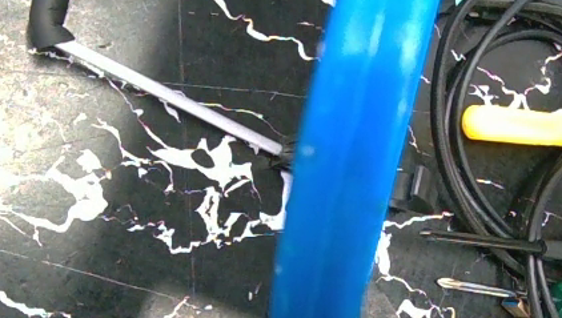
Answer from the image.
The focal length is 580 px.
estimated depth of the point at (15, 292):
19.9 cm.
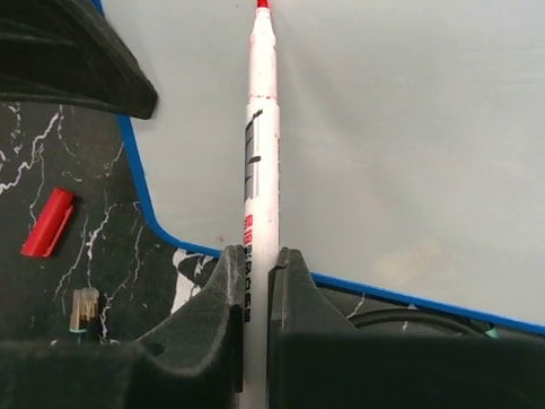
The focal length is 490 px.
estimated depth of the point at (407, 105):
15.9 cm.
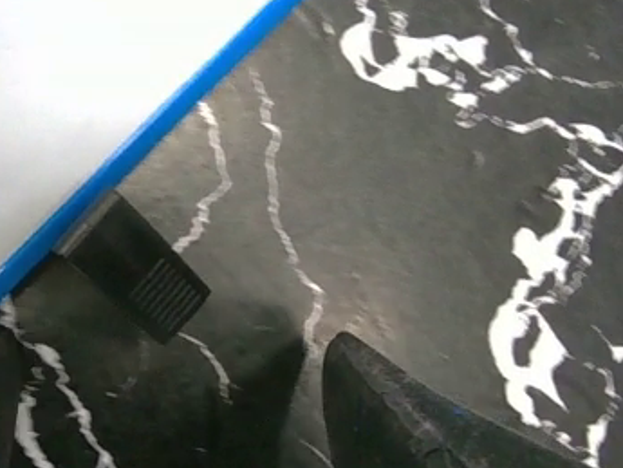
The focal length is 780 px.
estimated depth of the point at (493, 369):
17.6 cm.
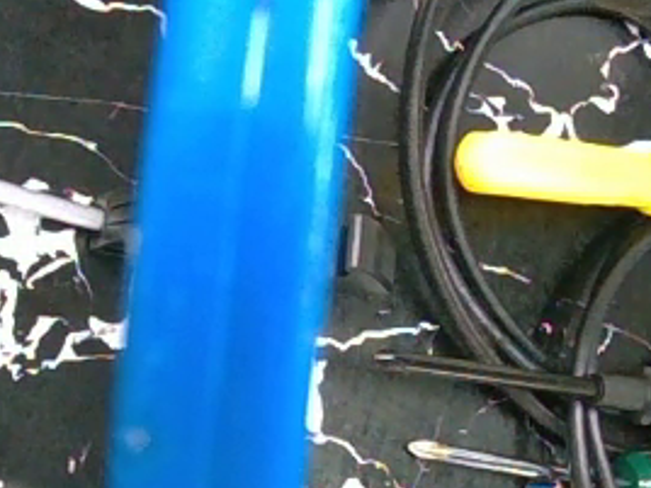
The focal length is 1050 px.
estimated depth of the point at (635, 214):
34.4 cm.
